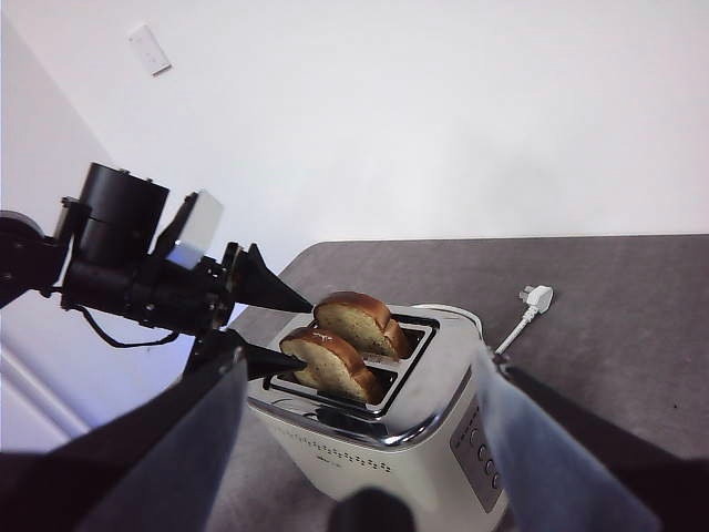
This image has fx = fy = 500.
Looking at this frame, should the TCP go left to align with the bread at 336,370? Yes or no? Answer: Yes
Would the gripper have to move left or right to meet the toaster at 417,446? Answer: right
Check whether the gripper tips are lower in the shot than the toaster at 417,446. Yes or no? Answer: No
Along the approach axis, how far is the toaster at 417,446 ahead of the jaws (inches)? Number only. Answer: 7.6
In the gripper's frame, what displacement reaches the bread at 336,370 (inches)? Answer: 0.9 left; 7.1 down; 10.7 forward
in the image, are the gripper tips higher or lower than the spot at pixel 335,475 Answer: Higher
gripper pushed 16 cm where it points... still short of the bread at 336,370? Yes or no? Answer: Yes
